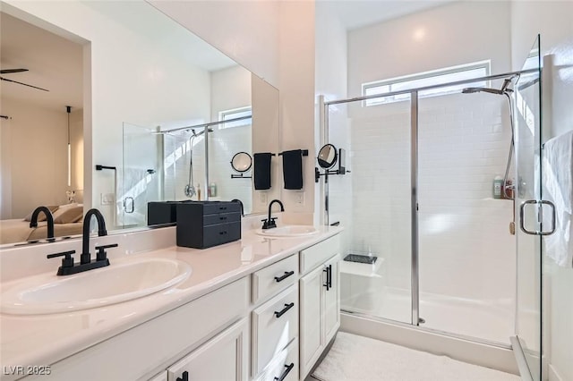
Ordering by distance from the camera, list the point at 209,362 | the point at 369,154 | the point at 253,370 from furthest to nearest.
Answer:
the point at 369,154
the point at 253,370
the point at 209,362

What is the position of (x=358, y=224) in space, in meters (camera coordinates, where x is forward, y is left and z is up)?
(3.09, -0.80, -0.37)

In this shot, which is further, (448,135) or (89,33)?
(448,135)

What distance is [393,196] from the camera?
2.90m

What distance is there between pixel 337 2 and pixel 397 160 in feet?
5.64

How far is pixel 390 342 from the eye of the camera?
209 centimetres

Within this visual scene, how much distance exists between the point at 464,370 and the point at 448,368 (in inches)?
3.6

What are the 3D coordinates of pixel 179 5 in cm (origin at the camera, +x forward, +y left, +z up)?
(151, 58, 101)

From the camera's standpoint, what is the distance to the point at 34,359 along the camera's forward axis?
0.45 meters

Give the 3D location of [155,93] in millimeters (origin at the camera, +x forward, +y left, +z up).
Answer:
(1392, 659, 488)

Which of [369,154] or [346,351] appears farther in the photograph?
[369,154]

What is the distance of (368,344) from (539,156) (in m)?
1.62

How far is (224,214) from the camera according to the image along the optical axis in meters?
1.41

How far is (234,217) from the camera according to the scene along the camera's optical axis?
58.3 inches

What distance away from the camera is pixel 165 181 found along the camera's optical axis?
148cm

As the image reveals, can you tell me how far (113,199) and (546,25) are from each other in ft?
8.09

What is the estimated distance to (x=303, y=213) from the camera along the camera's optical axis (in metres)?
2.33

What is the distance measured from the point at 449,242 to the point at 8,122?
3.27m

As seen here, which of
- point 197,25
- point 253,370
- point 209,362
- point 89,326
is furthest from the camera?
point 197,25

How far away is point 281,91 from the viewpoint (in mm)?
2438

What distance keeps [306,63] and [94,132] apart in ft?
5.79

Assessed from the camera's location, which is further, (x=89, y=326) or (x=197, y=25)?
(x=197, y=25)

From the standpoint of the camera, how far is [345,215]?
295cm
